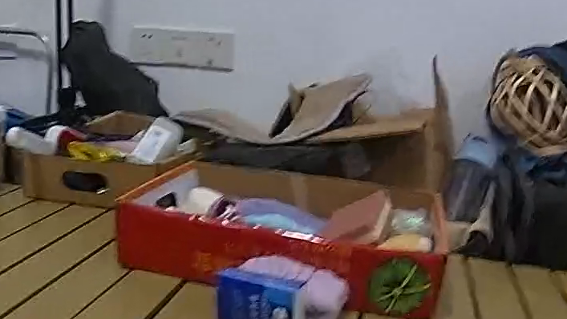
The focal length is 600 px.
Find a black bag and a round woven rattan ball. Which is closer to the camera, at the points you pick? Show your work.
Black bag: pixel (111, 82), depth ≈ 117.3 cm
Round woven rattan ball: pixel (534, 108), depth ≈ 97.6 cm
Compare the depths: 97.6 < 117.3
Closer: round woven rattan ball
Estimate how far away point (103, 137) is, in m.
0.906
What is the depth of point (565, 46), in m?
0.970
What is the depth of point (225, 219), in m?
0.570
